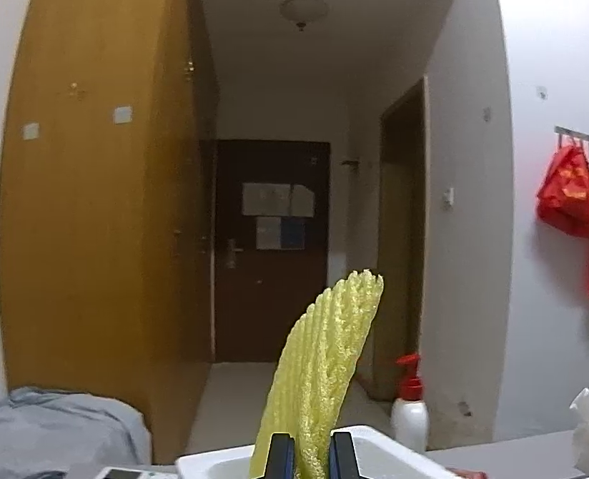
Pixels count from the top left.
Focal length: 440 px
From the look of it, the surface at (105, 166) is 1.42 m from the camera.
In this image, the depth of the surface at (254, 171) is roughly 4.04 m.
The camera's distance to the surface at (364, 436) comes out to 0.35 m.
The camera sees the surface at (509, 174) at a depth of 1.49 m.
